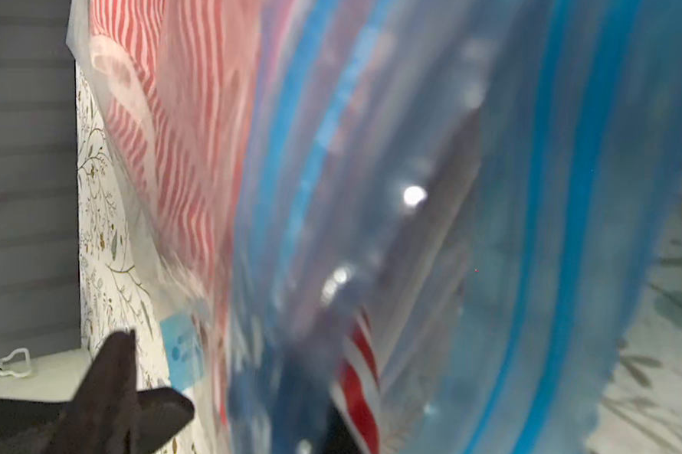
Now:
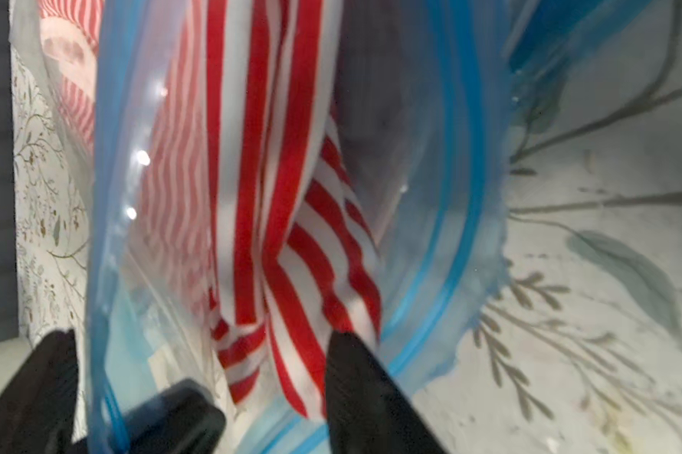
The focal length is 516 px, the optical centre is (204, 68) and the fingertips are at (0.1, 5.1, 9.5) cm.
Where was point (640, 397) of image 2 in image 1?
out of view
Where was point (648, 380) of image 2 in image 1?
out of view
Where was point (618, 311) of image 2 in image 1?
out of view
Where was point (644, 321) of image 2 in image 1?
out of view
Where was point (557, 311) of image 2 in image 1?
[645, 388]
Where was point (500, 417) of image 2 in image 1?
out of view
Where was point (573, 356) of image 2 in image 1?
[668, 447]
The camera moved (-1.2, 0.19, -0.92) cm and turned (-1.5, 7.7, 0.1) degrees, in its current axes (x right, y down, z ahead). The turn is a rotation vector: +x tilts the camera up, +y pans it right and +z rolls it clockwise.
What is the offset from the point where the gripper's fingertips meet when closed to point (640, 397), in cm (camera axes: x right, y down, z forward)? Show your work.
Match in image 1: out of view, so can't triangulate
Depth ≈ 11.2 cm
Right of the camera ≈ 9.5 cm
Down from the camera ≈ 6.7 cm
Offset = (right, down, depth) - fingertips = (9.5, 6.7, 11.2) - (0.1, 5.1, 9.5) = (9.4, 1.6, 1.7) cm
Would closing now pinch that exact spot? no
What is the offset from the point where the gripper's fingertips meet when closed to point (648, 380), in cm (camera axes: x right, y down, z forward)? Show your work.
Match in image 1: out of view, so can't triangulate
Depth ≈ 11.1 cm
Right of the camera ≈ 9.6 cm
Down from the camera ≈ 6.3 cm
Offset = (right, down, depth) - fingertips = (9.6, 6.3, 11.1) - (0.1, 5.1, 9.5) = (9.5, 1.2, 1.6) cm
Would closing now pinch that exact spot? no
